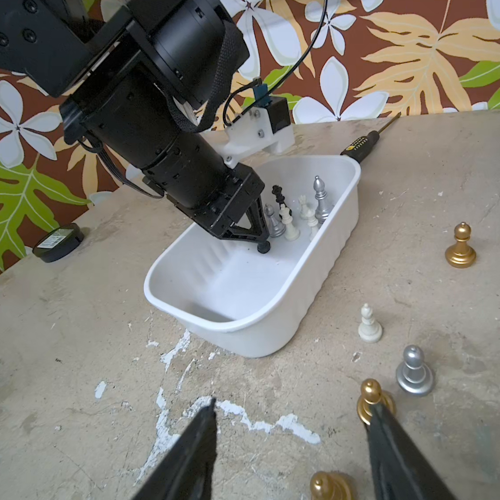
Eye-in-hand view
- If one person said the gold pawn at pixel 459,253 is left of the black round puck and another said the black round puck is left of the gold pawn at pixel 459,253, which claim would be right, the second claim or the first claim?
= the second claim
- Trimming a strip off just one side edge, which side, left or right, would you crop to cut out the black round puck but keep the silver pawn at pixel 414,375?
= left
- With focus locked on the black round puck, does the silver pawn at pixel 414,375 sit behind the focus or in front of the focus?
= in front of the focus
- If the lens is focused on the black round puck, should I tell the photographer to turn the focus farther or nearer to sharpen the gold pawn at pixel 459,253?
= nearer
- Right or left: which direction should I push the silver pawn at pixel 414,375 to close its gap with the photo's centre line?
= left
